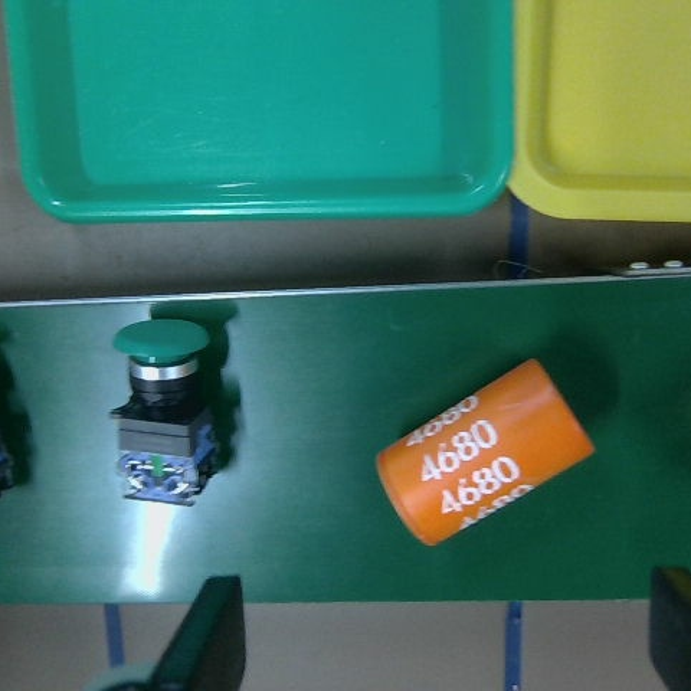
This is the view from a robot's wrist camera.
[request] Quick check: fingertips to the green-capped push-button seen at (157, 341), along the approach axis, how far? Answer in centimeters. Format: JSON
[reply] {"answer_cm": 13.5}
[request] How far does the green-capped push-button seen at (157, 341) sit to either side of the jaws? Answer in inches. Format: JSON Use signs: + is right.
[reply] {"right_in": -4.5}
